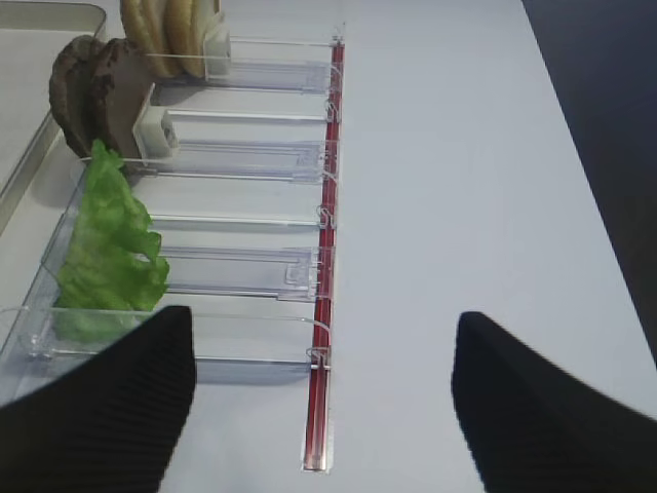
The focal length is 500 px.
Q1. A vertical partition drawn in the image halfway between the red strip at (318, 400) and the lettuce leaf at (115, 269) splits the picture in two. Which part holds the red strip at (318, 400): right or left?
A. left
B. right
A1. B

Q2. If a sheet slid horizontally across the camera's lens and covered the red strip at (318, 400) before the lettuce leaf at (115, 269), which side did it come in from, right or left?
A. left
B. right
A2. B

